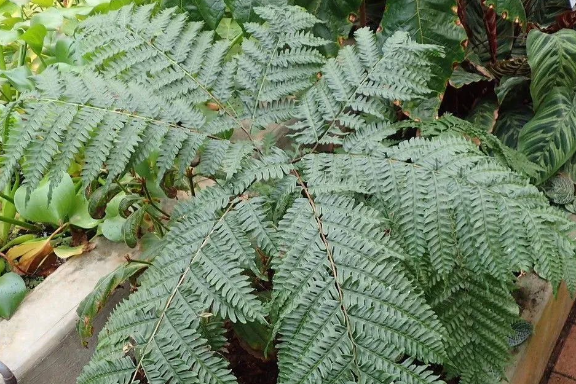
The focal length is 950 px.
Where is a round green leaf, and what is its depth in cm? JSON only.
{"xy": [43, 203], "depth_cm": 191.8}
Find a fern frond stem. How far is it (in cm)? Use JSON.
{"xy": [195, 82], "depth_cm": 168.4}
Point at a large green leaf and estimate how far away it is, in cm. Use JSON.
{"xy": [555, 129], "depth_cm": 225.8}
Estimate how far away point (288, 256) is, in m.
1.453
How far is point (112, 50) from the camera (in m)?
1.701
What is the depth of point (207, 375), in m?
1.440
